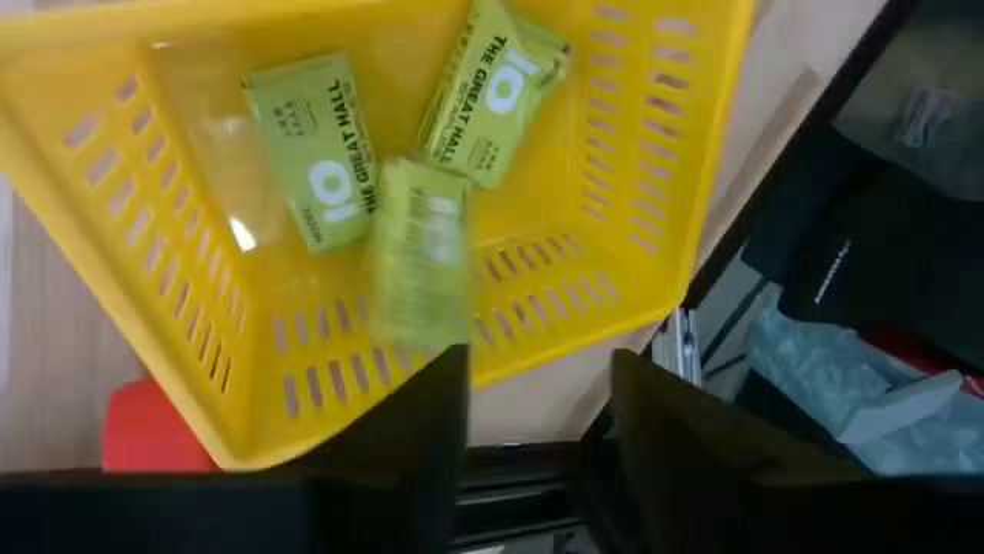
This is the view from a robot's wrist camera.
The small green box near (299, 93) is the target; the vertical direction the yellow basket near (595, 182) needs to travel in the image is up.
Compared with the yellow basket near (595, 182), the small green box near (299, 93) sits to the left in the photo.
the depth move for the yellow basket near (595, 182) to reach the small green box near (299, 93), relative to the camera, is closer
